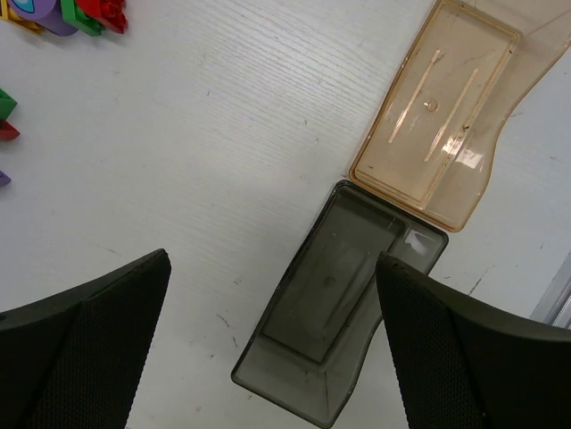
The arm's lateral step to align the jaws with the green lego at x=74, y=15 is 14.7cm left.
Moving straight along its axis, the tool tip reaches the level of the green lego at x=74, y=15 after 18.8cm.
